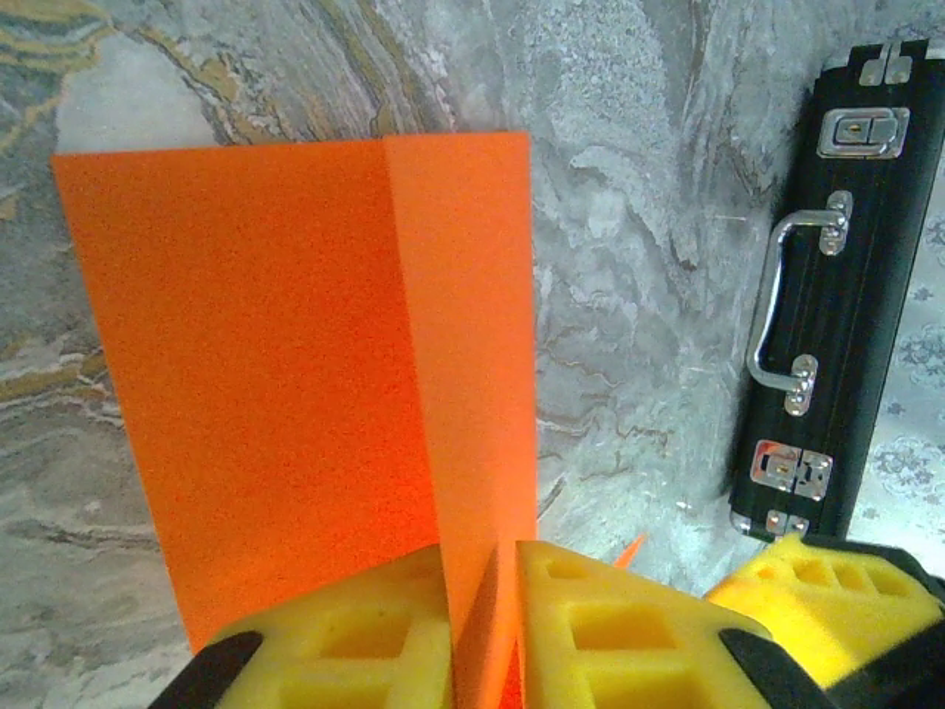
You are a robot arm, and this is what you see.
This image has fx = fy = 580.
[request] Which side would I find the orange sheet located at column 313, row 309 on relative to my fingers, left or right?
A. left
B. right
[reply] A
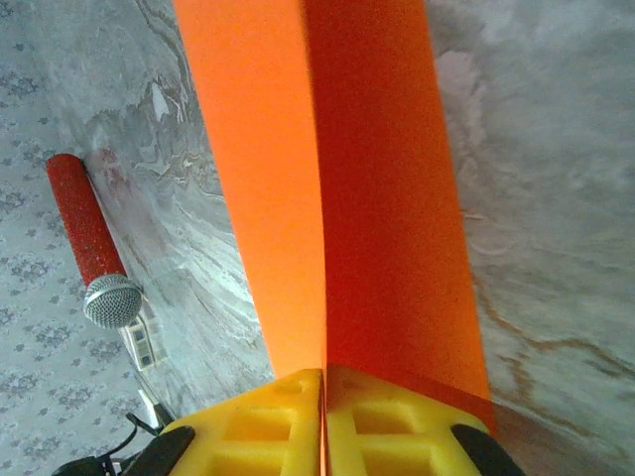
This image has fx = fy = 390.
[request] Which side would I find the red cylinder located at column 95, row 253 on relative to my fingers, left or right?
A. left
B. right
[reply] A
